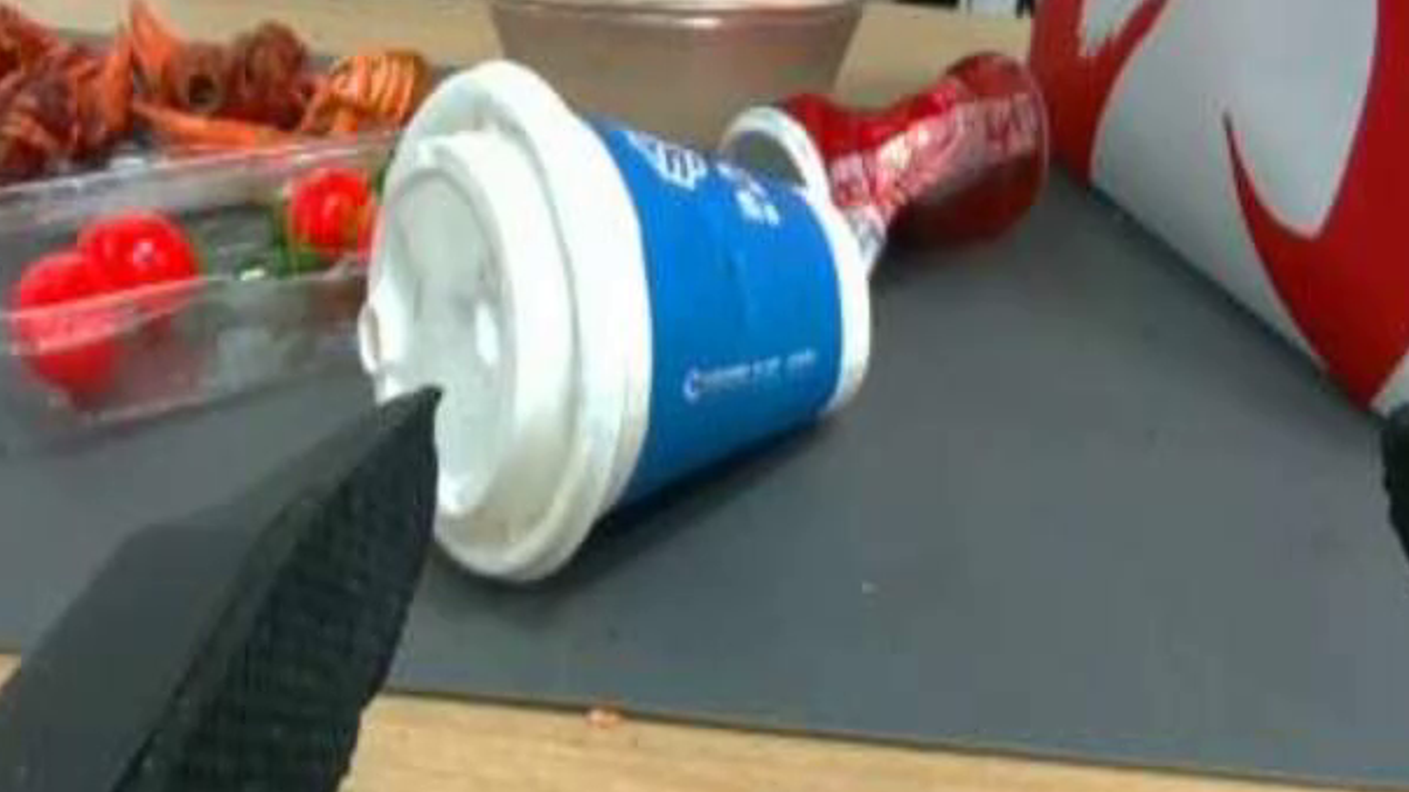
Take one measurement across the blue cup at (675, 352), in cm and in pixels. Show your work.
True size ≈ 13.6 cm
Edges: (364, 295), (861, 386)
Apparent size = sqrt((861 - 364)^2 + (386 - 295)^2) = 505 px
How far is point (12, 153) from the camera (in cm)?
40.9
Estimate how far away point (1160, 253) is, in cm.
47.6
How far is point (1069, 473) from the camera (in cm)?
33.4
